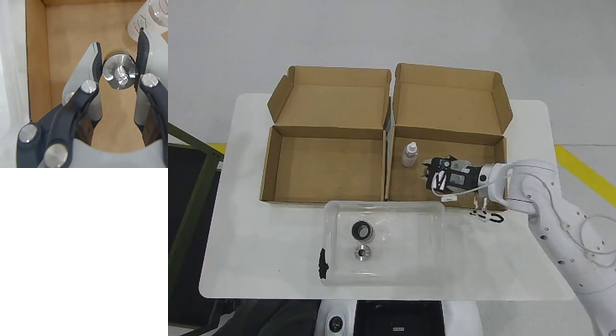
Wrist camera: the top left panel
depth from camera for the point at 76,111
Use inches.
3.3 inches
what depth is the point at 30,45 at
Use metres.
0.168 metres
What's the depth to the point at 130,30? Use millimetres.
207 millimetres
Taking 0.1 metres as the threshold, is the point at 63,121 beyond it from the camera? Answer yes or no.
No
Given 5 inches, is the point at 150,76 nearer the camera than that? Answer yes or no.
Yes
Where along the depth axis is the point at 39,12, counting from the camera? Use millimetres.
197 millimetres
